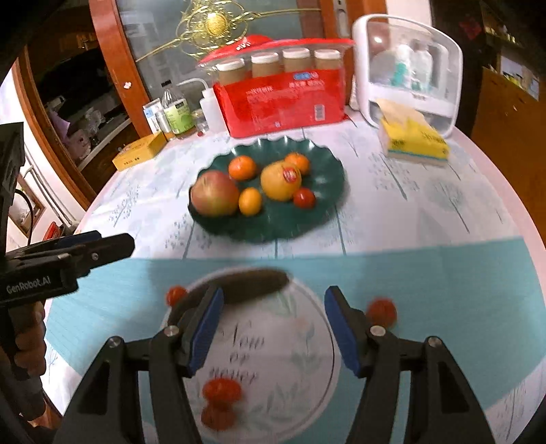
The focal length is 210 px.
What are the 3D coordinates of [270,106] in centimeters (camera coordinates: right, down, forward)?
(-0.6, -27.8, 39.0)

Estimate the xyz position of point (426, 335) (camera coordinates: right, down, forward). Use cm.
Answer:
(15.9, 10.4, 15.6)

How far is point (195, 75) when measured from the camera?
19.32 inches

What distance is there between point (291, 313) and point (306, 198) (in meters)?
0.14

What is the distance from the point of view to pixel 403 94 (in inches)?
11.83

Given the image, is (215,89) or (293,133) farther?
(293,133)

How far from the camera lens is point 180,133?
0.54 metres

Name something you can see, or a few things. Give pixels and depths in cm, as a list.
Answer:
- white plate (307, 386): 15.5 cm

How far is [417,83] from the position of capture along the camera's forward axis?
0.28m

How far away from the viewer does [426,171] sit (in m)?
0.30

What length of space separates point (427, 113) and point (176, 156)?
2.065 feet

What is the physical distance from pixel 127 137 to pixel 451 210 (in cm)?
197.7

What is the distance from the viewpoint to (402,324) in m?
0.17

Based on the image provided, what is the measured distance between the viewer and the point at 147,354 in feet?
0.21

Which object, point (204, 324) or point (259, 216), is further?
point (259, 216)

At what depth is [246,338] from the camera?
0.638 ft

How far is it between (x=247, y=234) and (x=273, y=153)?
0.650 ft

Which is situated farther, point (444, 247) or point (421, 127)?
point (421, 127)
